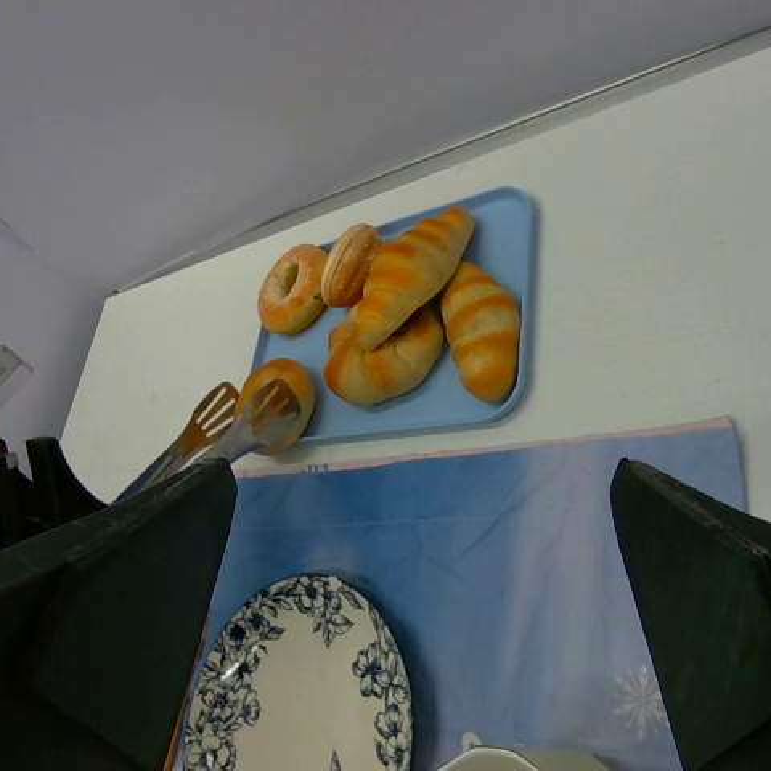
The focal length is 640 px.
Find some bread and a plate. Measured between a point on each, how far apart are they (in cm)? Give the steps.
Bread: pixel (412, 269), depth ≈ 49.3 cm
Plate: pixel (304, 686), depth ≈ 47.0 cm
Gap across the image ≈ 32.5 cm
Depth gap = 49.3 - 47.0 = 2.3 cm
Distance = sqrt(gap across the image^2 + depth gap^2) = sqrt(32.5^2 + 2.3^2) = 32.6 cm
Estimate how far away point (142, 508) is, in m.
0.106
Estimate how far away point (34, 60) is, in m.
0.608
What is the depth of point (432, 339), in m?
0.517
